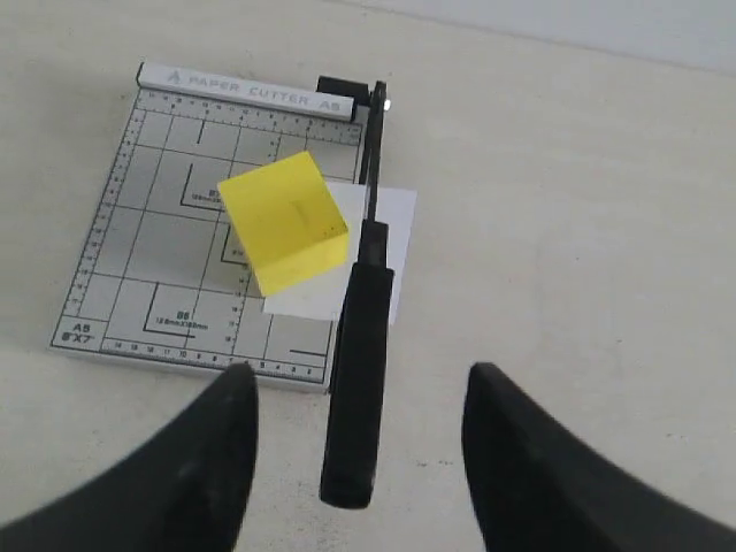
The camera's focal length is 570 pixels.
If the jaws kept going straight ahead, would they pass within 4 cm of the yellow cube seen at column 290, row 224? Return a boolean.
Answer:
false
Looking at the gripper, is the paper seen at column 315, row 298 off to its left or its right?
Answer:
left
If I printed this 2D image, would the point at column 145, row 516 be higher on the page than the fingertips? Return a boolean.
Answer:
false
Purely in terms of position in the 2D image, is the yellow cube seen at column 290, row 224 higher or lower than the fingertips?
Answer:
higher
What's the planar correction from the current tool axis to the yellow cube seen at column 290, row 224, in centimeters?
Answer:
4.3 left, 3.1 down
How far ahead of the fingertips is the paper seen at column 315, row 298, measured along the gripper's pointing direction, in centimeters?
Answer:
24.8
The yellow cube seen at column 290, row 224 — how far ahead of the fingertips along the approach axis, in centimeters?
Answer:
22.2
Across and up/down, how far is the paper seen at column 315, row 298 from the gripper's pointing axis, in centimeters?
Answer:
3.1 left, 9.2 down
